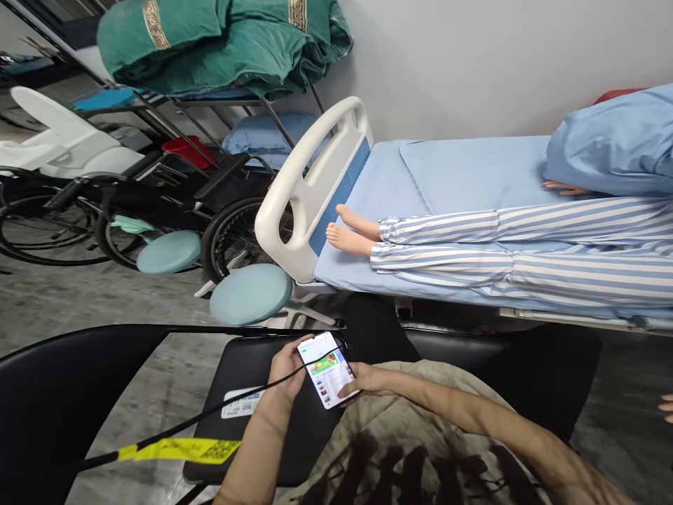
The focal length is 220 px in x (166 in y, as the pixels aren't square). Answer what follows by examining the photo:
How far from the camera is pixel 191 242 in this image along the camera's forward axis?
43.90 inches

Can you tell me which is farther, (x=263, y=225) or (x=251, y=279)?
(x=251, y=279)

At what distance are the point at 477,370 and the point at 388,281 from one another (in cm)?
35.3

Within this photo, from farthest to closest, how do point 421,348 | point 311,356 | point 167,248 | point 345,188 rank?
point 167,248, point 345,188, point 421,348, point 311,356

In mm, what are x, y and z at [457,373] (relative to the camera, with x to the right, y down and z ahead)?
(252, 334, 412)

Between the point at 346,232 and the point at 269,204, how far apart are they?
0.19 m

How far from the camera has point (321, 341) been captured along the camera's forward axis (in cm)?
47.8

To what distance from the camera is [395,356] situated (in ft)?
2.51

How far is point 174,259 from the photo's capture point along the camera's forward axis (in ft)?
3.52

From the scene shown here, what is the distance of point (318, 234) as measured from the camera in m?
0.68

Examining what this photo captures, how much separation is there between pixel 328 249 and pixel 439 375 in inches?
19.44

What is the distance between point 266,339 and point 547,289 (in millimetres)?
815

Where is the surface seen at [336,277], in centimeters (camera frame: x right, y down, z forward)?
(0.6, 9.2, 63.3)

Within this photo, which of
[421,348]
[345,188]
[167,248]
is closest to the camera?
[421,348]

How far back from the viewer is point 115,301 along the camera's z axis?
1.66m

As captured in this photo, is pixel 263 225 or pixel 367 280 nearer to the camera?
pixel 263 225

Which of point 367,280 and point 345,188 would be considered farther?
point 345,188

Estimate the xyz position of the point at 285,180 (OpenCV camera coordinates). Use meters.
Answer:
(-0.108, -0.214, 0.527)

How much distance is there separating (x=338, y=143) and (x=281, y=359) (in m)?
0.77

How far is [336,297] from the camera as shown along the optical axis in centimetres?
115.6

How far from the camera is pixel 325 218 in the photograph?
695 mm

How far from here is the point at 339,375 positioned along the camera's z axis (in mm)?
442

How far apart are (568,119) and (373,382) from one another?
0.96 metres
